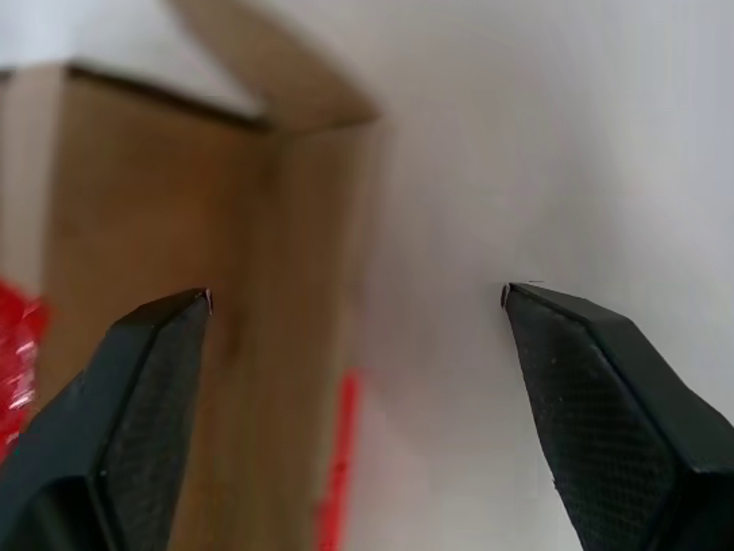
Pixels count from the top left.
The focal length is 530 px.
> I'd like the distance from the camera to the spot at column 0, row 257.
The depth is 0.096 m.
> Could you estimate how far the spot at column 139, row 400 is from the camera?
0.063 m, roughly.
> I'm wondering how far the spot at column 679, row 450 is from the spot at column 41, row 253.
The distance is about 0.102 m.
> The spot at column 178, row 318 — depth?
It's roughly 0.079 m from the lens.
